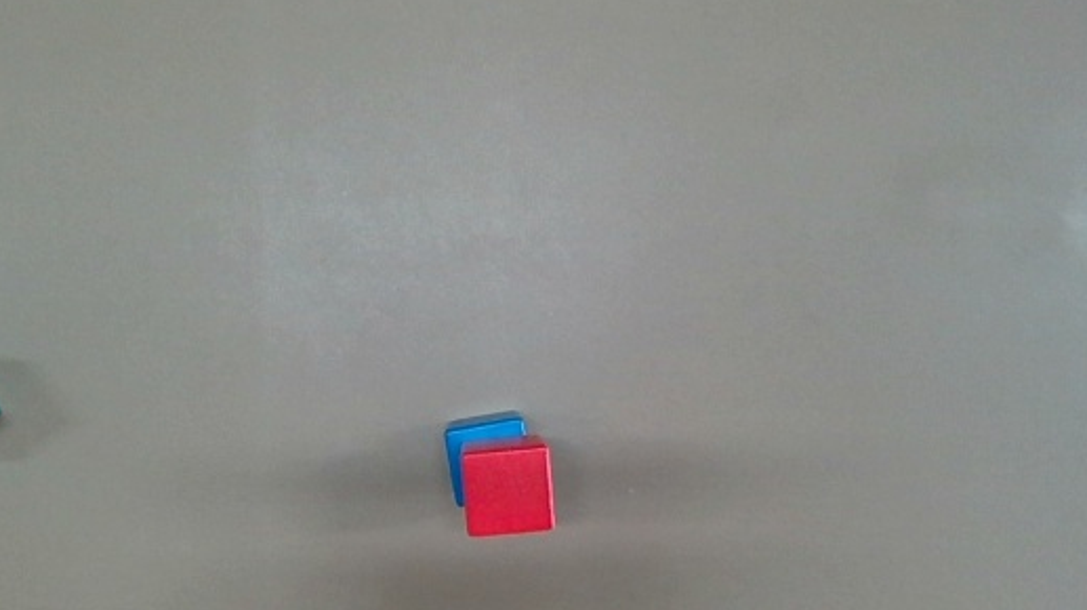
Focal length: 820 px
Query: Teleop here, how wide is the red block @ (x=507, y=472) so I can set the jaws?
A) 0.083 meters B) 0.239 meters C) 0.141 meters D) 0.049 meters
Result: D
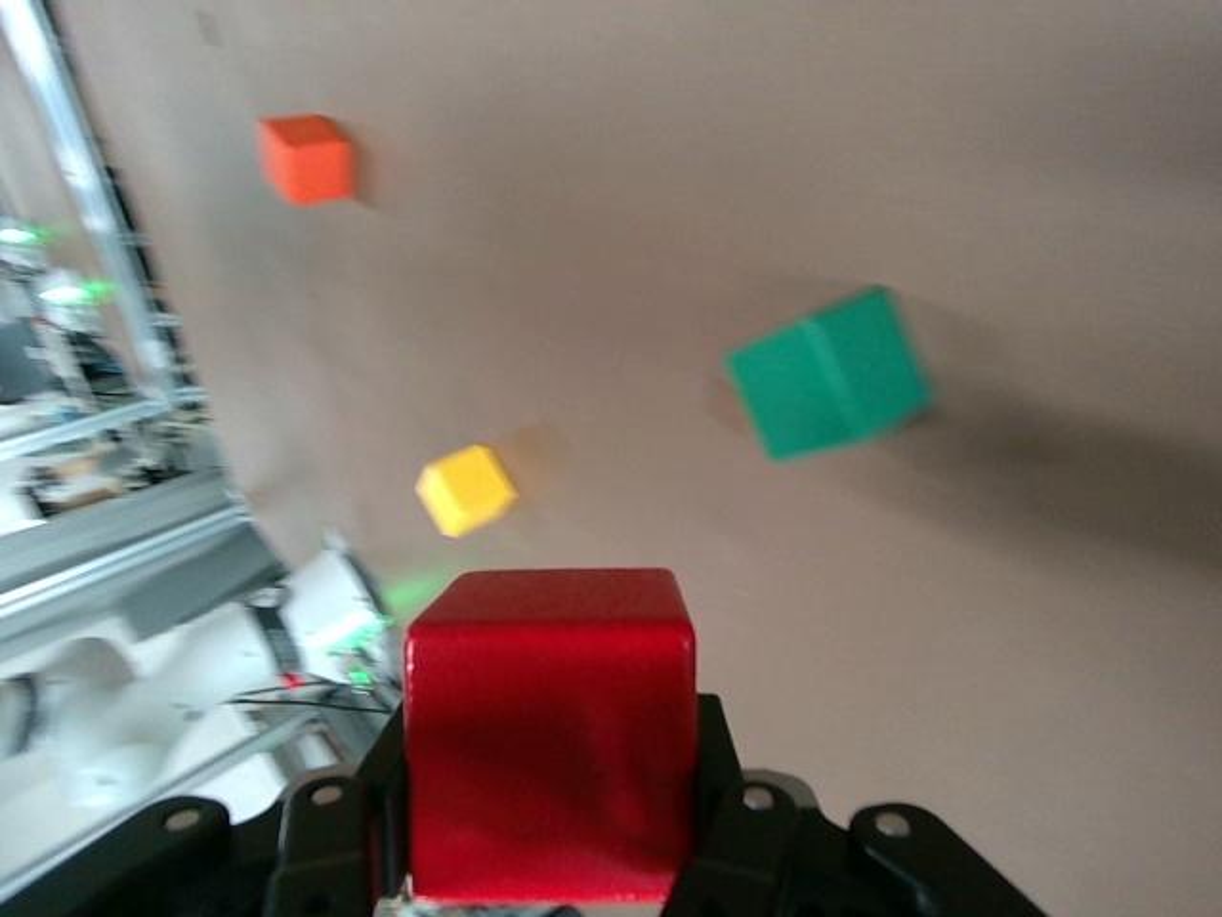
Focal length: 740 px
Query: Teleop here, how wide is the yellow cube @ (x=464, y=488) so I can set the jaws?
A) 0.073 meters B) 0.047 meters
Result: A
